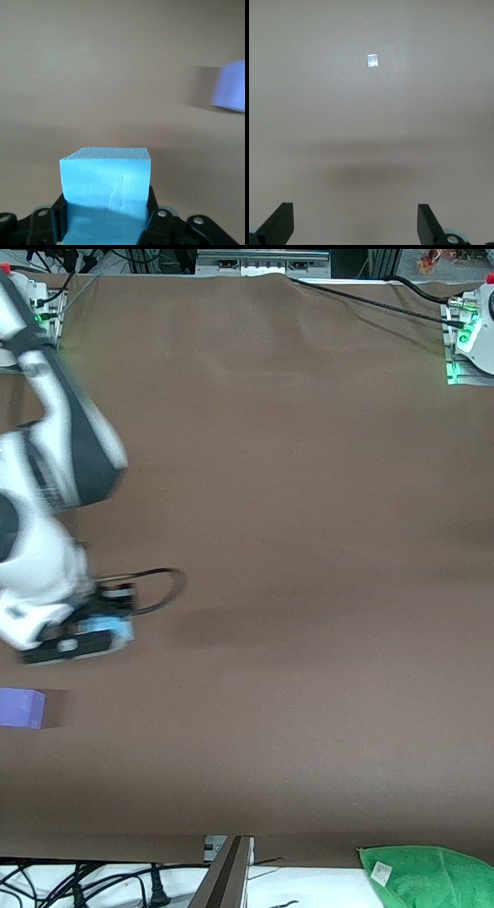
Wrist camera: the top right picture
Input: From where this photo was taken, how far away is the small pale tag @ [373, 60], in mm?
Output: 532 mm
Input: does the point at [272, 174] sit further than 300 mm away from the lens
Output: Yes
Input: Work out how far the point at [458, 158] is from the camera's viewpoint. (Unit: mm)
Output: 563 mm
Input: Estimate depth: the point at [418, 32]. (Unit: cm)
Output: 52.2 cm
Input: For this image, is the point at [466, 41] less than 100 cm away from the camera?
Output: Yes
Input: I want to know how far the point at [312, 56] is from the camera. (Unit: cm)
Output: 53.1 cm
